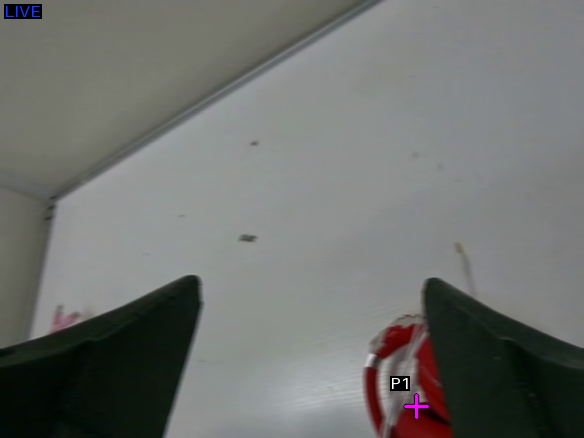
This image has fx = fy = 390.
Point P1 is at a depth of 33.4 cm.
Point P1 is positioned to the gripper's right.
